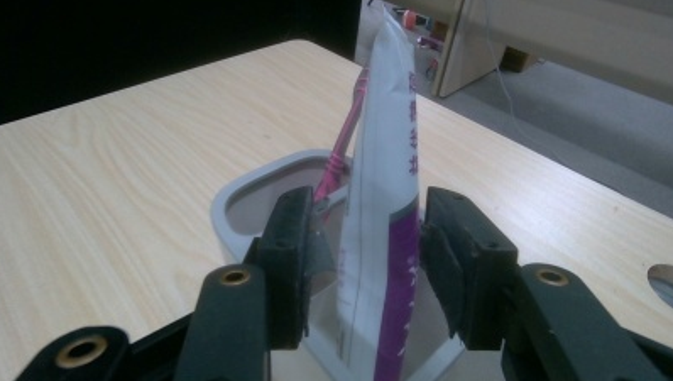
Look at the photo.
<question>Tell me if the point at (479, 331) is farther away than the pink toothbrush at (342, 148). (yes/no)</question>
<answer>no</answer>
<question>For the point at (651, 249) and the point at (271, 202), which is farther from the camera?</question>
<answer>the point at (651, 249)</answer>
<question>So how far away from us is the point at (246, 65) in this picture? No need to be exact.</question>
<answer>50cm</answer>
<question>Is the point at (467, 175) further away from the camera than the point at (648, 317)? (yes/no)</question>
<answer>yes</answer>
<question>Let me know the depth of the point at (283, 219). No need to be exact.</question>
<answer>9cm</answer>
